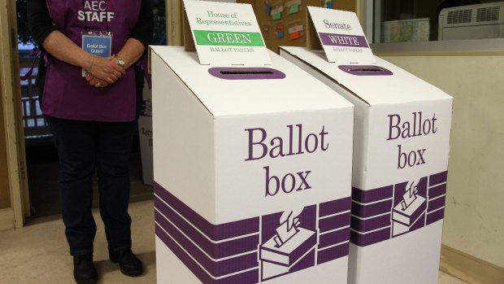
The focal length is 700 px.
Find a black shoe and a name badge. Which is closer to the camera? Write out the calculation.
Black shoe: pixel (127, 262), depth: about 250.5 cm
Name badge: pixel (97, 44), depth: about 225.0 cm
Compare the depths: 225.0 < 250.5
Closer to the camera: name badge
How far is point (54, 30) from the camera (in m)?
2.199
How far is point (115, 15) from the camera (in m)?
2.244
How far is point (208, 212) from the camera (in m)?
1.487
